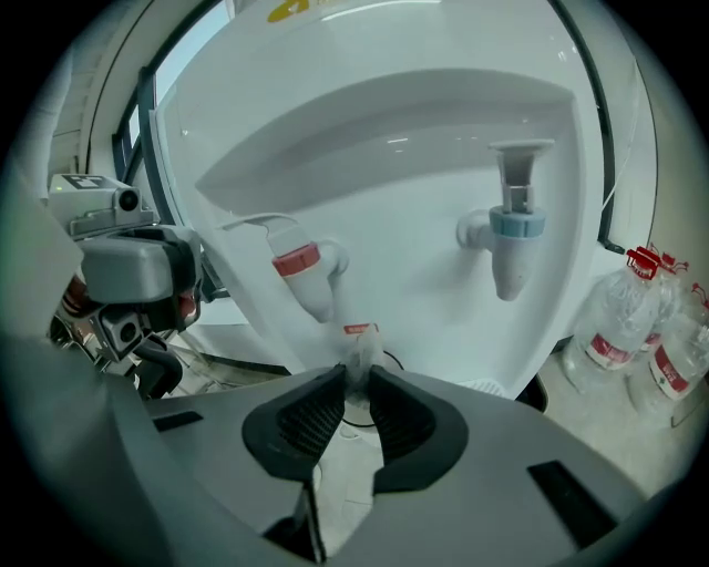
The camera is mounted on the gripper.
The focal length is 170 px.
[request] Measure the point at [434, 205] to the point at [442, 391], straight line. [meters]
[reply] roughly 0.107 m
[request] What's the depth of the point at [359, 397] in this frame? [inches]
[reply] roughly 4.0 in
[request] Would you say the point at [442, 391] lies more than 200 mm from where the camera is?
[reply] no
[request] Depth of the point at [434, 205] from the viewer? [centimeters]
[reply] roughly 9.8 cm
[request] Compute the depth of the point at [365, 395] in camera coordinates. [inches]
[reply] roughly 4.0 in
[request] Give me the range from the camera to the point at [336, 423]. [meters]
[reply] roughly 0.091 m
